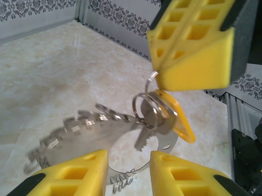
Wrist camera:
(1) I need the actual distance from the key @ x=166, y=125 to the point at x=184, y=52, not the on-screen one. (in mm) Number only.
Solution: 44
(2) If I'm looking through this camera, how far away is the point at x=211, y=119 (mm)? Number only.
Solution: 518
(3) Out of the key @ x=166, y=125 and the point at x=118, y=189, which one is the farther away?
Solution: point at x=118, y=189
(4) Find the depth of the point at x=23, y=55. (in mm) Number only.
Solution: 447
